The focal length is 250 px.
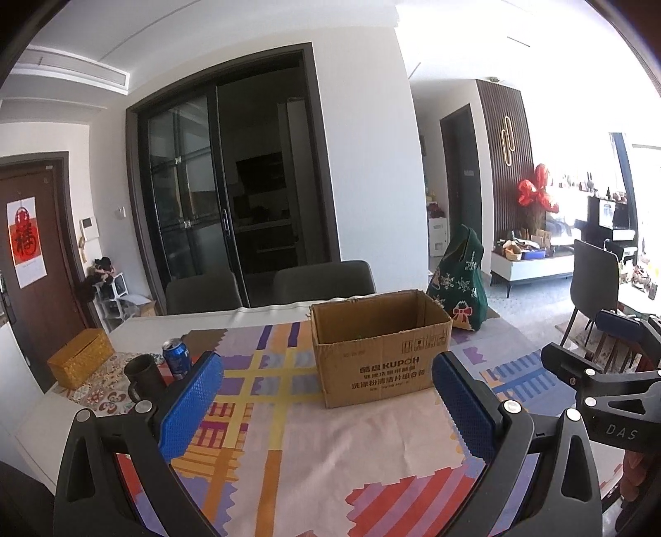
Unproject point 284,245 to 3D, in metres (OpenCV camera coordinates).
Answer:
(-0.601, -0.505, 3.518)

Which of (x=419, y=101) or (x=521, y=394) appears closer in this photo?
(x=521, y=394)

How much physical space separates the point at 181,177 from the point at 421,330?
6.253ft

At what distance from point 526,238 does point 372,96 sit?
6.986 feet

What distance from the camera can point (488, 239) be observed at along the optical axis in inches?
94.15

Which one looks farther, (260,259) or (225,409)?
(260,259)

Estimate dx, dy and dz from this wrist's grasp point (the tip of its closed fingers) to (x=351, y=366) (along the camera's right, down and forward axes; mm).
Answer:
(39, 100, 256)

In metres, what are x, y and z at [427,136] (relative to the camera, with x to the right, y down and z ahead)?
(1.626, -2.345, 3.412)

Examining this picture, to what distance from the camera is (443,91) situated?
7.488 ft

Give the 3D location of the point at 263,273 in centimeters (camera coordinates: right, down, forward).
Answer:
(-93.5, -11.4, 362.2)

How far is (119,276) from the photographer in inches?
63.27

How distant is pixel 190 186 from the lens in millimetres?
1583

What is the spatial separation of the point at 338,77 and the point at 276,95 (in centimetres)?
59.2

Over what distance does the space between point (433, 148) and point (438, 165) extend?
298 mm

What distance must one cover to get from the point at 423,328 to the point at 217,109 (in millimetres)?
1888

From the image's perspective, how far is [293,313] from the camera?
82.5cm

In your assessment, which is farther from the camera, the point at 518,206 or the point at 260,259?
the point at 260,259

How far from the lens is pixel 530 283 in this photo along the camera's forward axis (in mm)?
2047

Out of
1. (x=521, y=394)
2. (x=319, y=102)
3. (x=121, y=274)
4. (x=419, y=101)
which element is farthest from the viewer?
(x=419, y=101)

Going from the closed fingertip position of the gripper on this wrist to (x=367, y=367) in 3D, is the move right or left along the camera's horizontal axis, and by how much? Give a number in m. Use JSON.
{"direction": "right", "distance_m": 0.064}

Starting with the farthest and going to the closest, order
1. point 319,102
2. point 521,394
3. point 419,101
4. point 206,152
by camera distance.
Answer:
point 419,101
point 206,152
point 319,102
point 521,394

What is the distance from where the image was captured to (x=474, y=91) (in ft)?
5.948

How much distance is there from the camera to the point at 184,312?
0.989 m

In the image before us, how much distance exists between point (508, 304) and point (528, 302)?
0.850 feet

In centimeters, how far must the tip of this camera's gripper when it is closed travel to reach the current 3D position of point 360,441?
31.2

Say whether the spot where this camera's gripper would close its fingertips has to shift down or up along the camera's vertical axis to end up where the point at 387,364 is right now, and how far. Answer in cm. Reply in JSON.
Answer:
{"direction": "down", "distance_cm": 10.2}

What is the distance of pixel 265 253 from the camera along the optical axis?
354.2cm
